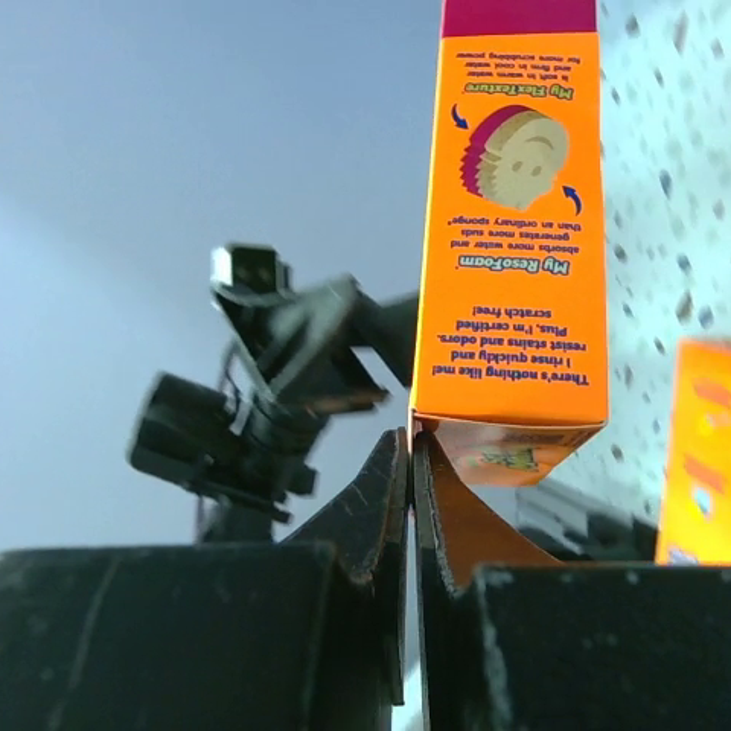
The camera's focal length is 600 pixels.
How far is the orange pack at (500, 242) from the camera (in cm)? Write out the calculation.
True size ≈ 3.6 cm
Endpoints: (425, 242), (602, 242)
Apparent size = 602 - 425 = 177 px
Distance = focal length × true size / apparent size = 600 × 3.6 / 177 = 12.2 cm
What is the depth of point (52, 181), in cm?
66.4
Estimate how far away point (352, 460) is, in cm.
76.9
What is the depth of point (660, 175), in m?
0.513
